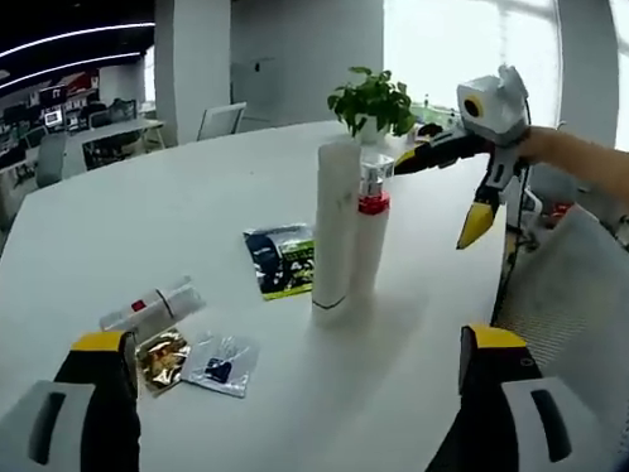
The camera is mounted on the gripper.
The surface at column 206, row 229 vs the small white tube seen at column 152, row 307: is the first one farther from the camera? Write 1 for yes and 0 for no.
1
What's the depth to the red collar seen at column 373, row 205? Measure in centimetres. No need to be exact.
24 centimetres
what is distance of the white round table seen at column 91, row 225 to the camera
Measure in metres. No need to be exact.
0.41 metres
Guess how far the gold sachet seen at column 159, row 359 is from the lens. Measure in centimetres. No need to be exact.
21 centimetres
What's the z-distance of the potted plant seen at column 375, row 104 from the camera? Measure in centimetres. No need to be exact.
92 centimetres
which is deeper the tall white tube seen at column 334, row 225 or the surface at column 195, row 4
the surface at column 195, row 4
